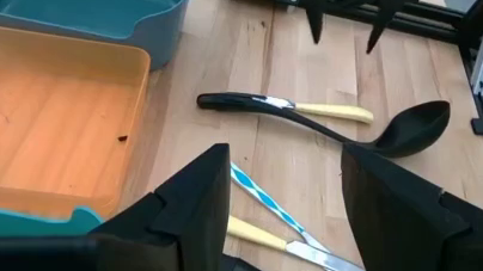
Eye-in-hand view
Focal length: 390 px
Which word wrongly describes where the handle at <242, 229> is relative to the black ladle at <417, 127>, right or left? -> right
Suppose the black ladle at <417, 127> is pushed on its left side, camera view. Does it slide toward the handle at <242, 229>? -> no
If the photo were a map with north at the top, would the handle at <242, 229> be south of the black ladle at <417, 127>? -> yes
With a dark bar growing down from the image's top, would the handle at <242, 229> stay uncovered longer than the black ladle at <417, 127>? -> yes
